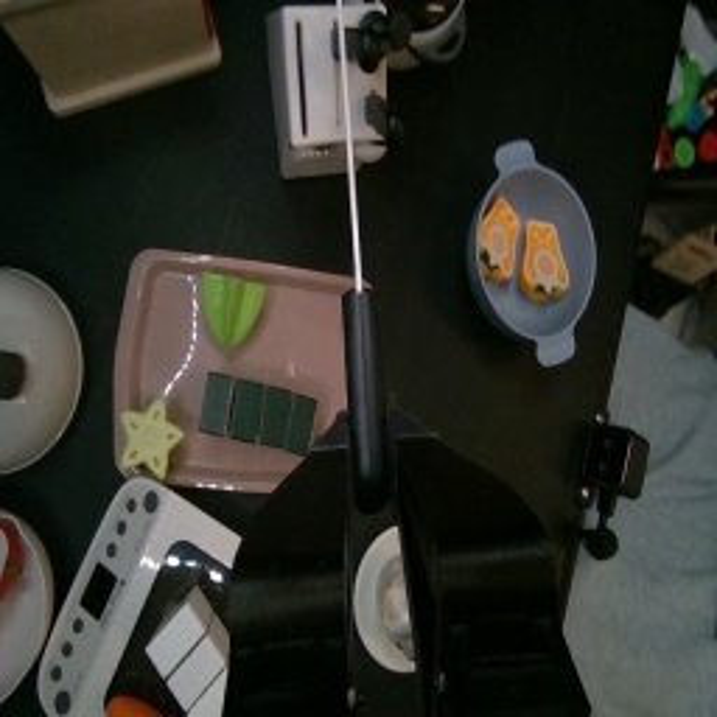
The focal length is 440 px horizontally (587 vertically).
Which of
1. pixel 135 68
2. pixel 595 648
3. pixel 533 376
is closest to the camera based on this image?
pixel 135 68

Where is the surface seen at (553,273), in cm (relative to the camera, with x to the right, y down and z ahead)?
(18.1, -6.2, 41.1)

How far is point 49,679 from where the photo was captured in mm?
336

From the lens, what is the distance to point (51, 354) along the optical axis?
335mm

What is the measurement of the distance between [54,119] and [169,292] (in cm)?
14.8

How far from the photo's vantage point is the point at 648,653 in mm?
566

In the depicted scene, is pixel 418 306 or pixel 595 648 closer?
pixel 418 306

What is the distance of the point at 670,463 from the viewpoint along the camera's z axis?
1.923 ft

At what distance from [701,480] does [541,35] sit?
0.482m

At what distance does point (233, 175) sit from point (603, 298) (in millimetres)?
382

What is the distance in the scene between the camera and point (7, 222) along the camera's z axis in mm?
363

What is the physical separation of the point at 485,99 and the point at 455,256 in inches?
5.02

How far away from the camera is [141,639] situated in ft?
1.159

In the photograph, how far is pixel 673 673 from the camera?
564mm

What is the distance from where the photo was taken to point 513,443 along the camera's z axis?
43.2cm

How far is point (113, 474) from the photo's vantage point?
369 millimetres

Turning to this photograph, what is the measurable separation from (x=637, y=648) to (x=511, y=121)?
523 mm

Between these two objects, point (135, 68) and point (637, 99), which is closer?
point (135, 68)

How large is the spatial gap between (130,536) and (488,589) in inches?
13.75

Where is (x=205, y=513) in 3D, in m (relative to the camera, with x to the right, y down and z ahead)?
(-0.123, 0.092, 0.350)

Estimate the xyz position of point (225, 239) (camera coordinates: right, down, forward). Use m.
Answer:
(-0.120, -0.082, 0.392)

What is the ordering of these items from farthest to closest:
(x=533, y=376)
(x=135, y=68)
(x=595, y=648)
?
(x=595, y=648)
(x=533, y=376)
(x=135, y=68)
